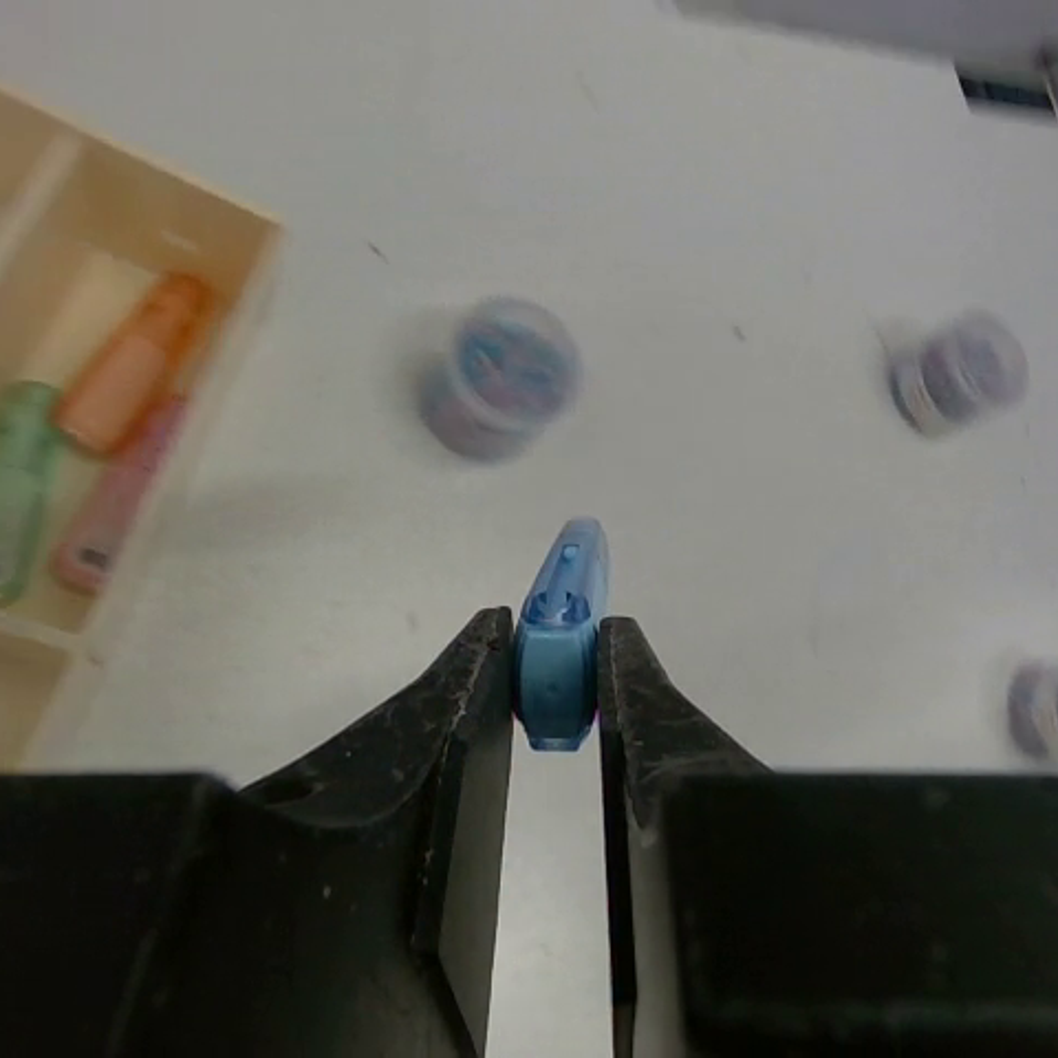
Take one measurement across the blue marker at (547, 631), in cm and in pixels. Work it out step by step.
Real size ~ 1.2 cm
Endpoints: (516, 628), (595, 638)
Apparent size = sqrt((595 - 516)**2 + (638 - 628)**2) = 80 px
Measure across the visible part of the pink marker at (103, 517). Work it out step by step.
Real size ~ 7.7 cm
Endpoints: (71, 587), (157, 406)
Apparent size = sqrt((157 - 71)**2 + (587 - 406)**2) = 200 px
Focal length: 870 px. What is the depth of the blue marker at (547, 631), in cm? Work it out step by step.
Depth = focal length * real size / apparent size = 870 * 1.2 / 80 = 13.1 cm
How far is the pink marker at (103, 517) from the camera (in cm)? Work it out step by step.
Depth = focal length * real size / apparent size = 870 * 7.7 / 200 = 33.5 cm
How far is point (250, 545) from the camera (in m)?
0.355
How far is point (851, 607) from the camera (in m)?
0.481
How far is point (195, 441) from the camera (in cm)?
31.7
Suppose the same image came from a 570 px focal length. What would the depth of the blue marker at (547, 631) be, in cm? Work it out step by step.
Depth = focal length * real size / apparent size = 570 * 1.2 / 80 = 8.6 cm
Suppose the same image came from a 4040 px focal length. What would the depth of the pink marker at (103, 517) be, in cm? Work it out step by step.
Depth = focal length * real size / apparent size = 4040 * 7.7 / 200 = 155.5 cm
